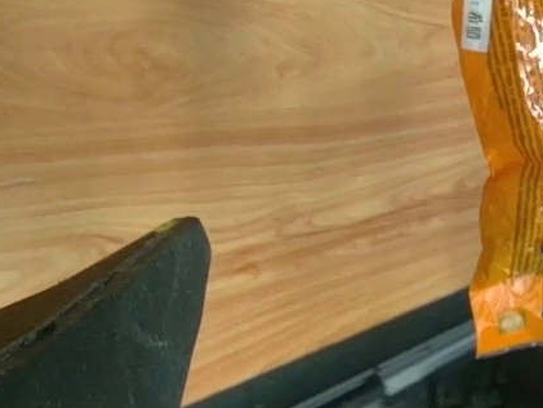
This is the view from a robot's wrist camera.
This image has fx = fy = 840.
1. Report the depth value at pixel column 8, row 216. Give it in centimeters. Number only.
35.4
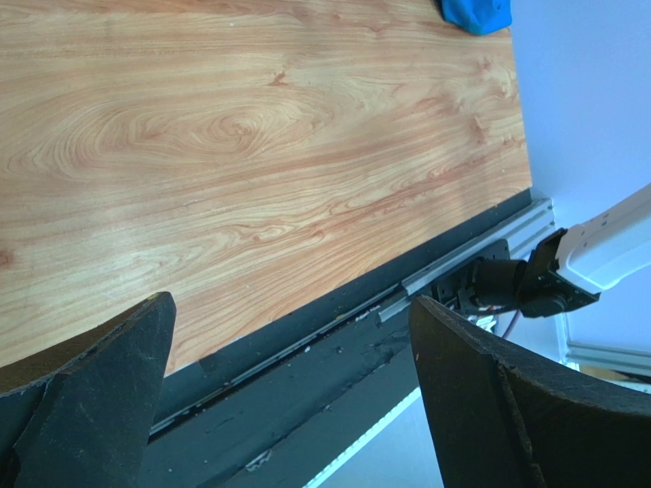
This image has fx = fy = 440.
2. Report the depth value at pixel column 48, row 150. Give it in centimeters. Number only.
26.4
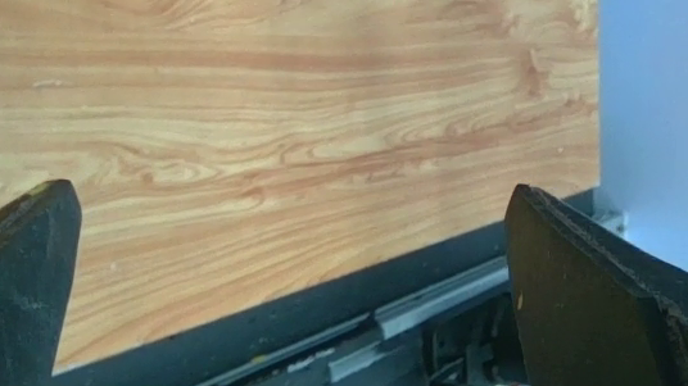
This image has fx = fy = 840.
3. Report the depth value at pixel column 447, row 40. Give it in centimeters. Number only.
58.1
